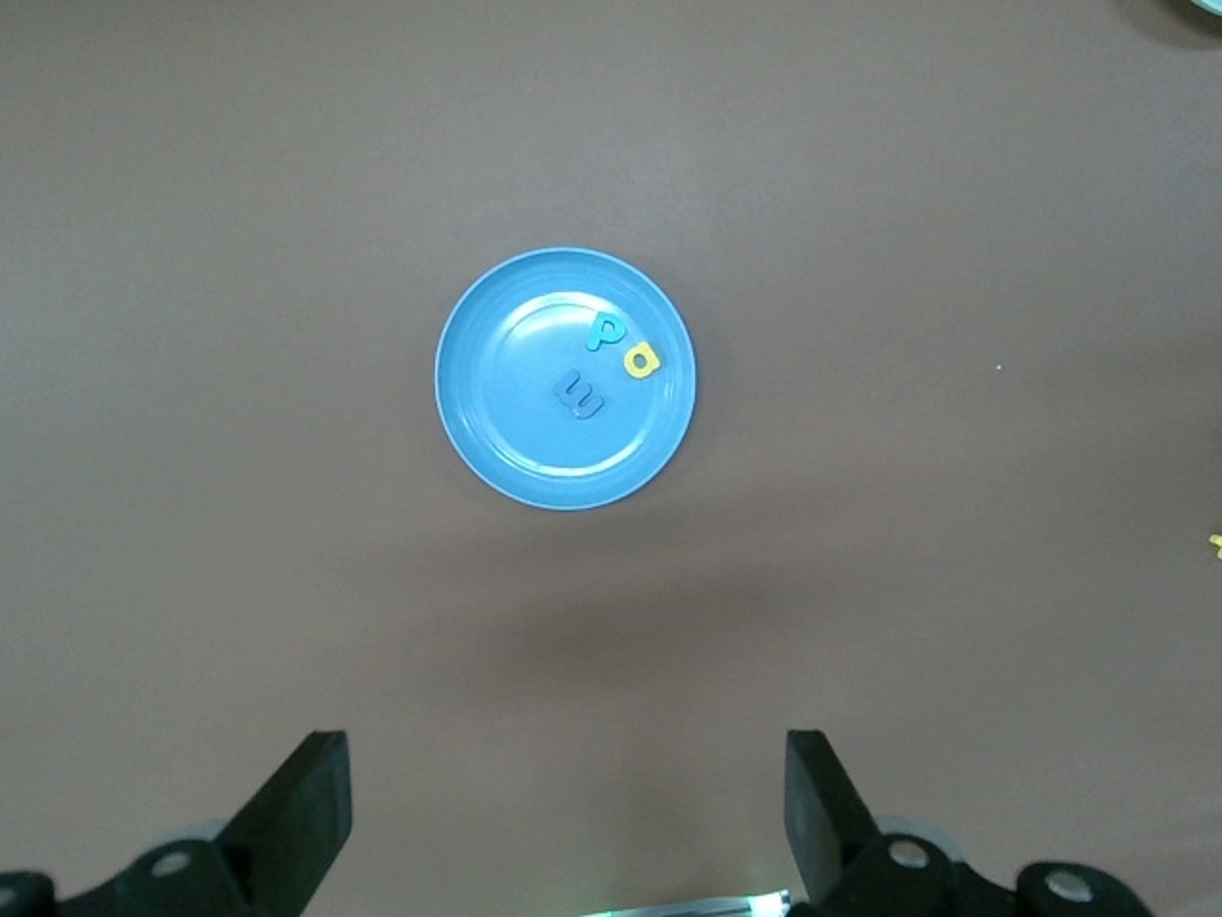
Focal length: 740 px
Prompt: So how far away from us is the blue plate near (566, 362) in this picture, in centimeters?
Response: 57.5

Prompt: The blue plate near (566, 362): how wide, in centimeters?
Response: 19.7

